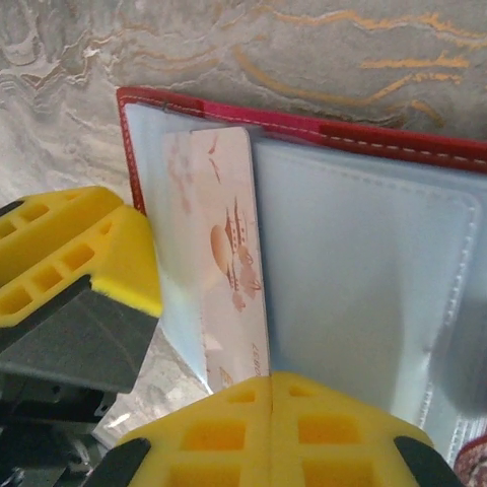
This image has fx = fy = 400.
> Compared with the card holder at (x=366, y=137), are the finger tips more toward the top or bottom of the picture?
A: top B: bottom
B
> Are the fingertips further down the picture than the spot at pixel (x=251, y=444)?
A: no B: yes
A
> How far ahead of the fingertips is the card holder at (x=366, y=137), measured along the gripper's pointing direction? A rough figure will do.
0.02 metres
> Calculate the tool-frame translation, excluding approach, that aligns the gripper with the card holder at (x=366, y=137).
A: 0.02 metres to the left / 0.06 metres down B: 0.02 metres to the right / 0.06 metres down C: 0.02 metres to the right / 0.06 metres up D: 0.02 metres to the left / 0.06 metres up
C
